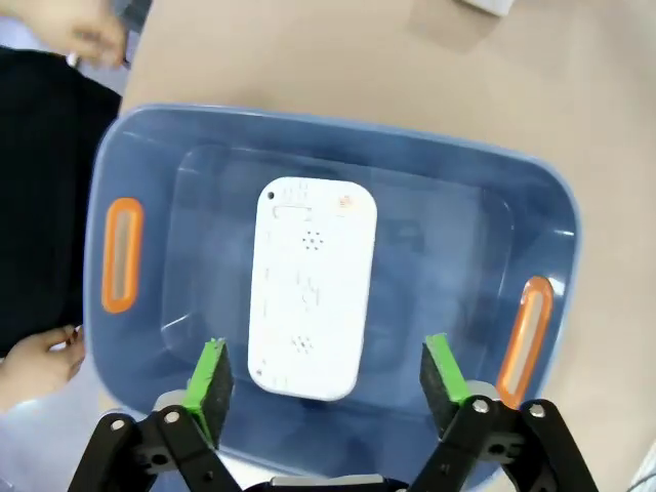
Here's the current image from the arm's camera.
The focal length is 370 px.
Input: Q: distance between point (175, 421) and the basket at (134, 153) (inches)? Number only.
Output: 7.5
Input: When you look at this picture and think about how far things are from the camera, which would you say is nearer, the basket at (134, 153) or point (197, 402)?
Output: point (197, 402)
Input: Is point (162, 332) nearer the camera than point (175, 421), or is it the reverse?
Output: point (175, 421)
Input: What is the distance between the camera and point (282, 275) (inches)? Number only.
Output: 8.5
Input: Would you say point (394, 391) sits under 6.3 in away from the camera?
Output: No
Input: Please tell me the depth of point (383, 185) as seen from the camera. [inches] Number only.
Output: 10.3
